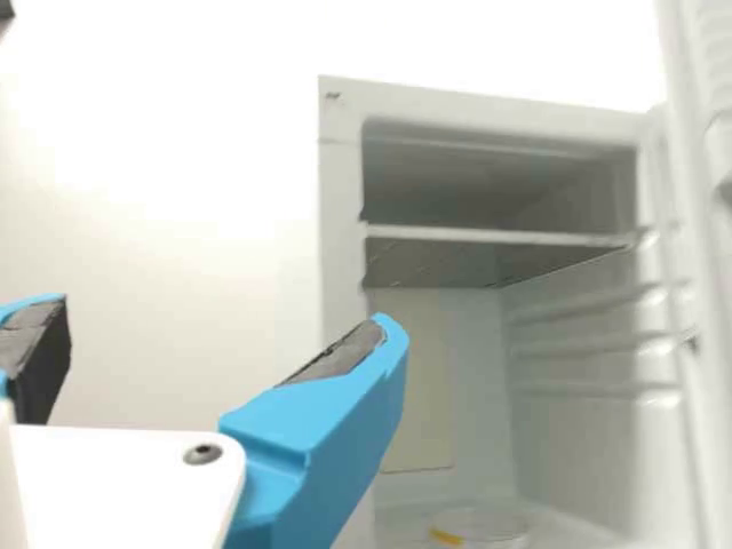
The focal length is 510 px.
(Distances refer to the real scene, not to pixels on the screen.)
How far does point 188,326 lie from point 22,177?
0.547ft

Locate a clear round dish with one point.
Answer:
(498, 530)

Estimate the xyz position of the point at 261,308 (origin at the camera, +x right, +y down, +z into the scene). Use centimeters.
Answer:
(-8.2, 2.7, 40.5)

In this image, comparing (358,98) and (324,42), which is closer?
(358,98)

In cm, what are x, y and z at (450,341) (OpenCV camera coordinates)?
(7.3, 5.9, 44.6)

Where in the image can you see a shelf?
(492, 237)

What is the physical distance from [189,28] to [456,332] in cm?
34.1

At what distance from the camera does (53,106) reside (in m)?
0.401

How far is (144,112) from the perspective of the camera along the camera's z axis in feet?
1.354

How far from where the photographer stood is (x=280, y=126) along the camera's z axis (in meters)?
0.430

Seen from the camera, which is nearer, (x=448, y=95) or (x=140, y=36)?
(x=448, y=95)

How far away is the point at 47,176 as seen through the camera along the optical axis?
39.2 cm

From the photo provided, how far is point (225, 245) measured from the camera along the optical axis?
40.8cm

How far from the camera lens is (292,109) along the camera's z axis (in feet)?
1.423

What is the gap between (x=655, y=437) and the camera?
309 mm

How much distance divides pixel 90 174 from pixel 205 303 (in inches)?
5.18

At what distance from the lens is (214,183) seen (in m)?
0.414

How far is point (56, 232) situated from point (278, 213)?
163 mm
